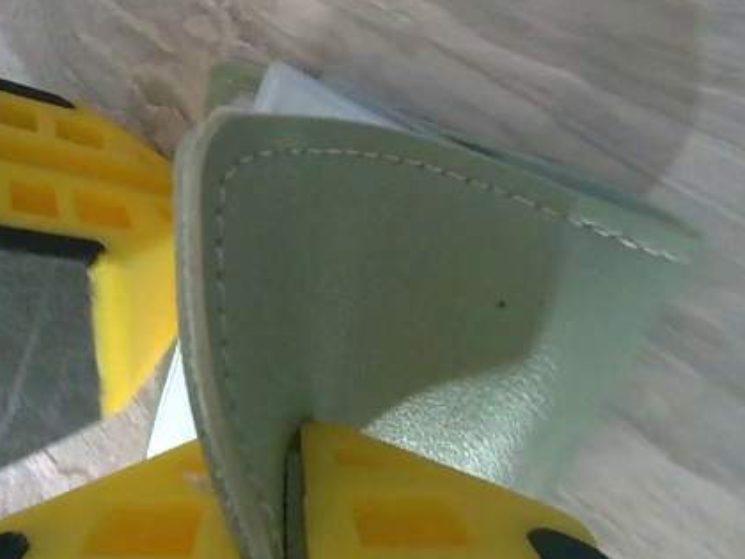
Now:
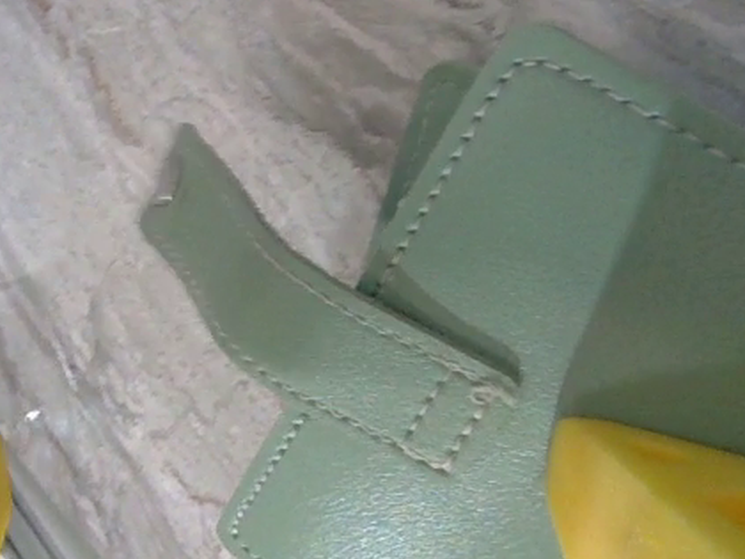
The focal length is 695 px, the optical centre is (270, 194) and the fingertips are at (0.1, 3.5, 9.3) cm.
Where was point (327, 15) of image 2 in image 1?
[109, 5]
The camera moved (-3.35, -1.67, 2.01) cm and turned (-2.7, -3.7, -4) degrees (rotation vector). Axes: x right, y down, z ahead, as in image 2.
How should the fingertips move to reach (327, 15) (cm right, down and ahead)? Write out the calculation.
Same point in image 1: (109, 5)
Lens distortion: small
Corrected for the turn = (109, 5) rotated by (2.7, 3.7, 4) degrees = (168, -37)
Parallax in x = 168 - 327 = -159 px
Pixels from centre = 168 - 270 = -102 px
Depth = (focal length * move right - pixels from centre * move ahead) / parallax = (695 * (-3.35) - (-102) * 2.01) / (-159) = (-2328.25 - (-205.02)) / (-159) = -2123.23 / (-159) = 13.4 cm
Right of the camera = (x - centre x) * depth / focal length = (327 - 270) * 13.4 / 695 = 1.1 cm
Down from the camera = (y - centre y) * depth / focal length = (15 - 194) * 13.4 / 695 = -3.5 cm
From the fingertips = (right, down, depth) - fingertips = (1.1, -3.5, 13.4) - (0.1, 3.5, 9.3) = (1.0, -7.0, 4.1) cm
Would closing now pinch that exact spot? no
